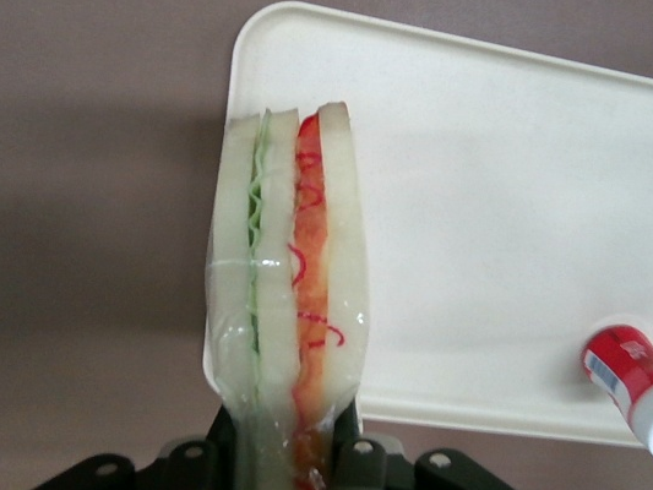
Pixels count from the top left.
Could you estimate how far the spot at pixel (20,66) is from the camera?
27.9 centimeters
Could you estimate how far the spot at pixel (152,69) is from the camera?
28.0 centimeters
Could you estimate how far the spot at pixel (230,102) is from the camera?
28.5 centimeters
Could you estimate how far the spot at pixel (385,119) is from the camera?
29.1 centimeters
